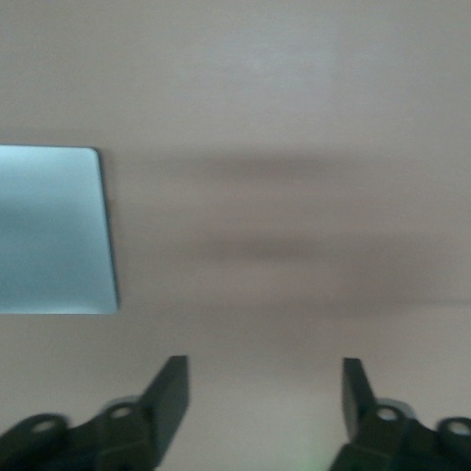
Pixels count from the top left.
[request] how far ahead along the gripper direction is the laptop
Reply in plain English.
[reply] Measured along the approach axis, the fingertips are short of the laptop by 12 in.
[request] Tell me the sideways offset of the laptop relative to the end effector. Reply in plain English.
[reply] The off-center distance of the laptop from the gripper centerline is 11 in left.
